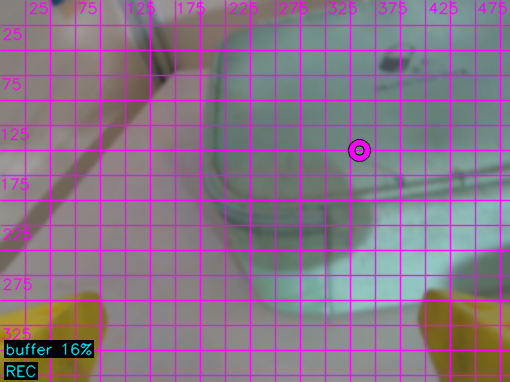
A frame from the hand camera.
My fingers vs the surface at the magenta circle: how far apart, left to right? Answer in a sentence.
I'd say 44 mm right.
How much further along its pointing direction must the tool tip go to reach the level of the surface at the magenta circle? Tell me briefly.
64 mm from the fingertips.
